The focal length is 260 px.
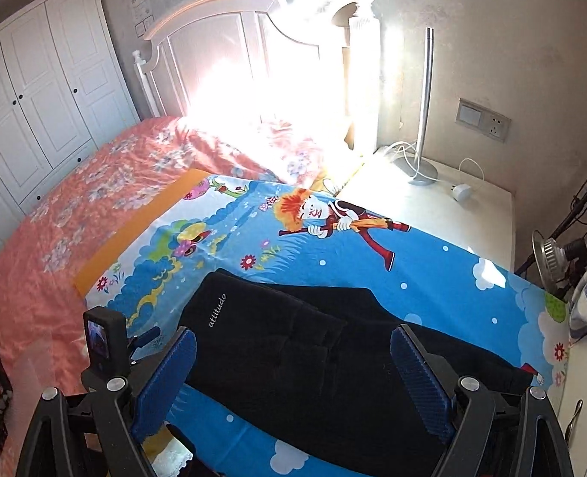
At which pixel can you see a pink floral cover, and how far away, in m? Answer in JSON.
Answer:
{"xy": [79, 215], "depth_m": 0.867}

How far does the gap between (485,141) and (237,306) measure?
831 millimetres

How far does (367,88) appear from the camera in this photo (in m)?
0.723

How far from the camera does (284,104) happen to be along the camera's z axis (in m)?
0.957

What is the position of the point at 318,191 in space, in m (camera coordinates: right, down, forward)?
(0.069, -0.134, 0.739)

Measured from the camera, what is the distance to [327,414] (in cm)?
32.2

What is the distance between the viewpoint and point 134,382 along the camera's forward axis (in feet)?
0.223

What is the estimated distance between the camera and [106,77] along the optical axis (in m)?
1.370

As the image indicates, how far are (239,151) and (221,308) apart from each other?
0.614m

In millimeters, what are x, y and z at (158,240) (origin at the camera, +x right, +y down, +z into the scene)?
(-365, -1, 651)

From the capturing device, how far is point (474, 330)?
0.376 m

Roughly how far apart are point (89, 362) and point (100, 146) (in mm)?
1901

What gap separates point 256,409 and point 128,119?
89.98 inches

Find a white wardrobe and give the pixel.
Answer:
(24, 116)

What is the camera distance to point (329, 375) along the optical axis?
35.6 centimetres

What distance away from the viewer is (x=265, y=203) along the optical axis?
0.683m

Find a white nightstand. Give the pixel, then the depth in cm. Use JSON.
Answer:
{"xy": [456, 206], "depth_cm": 62.8}

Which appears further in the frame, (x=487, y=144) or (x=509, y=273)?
(x=487, y=144)

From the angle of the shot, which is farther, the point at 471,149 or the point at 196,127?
the point at 196,127

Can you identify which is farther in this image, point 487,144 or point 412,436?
point 487,144
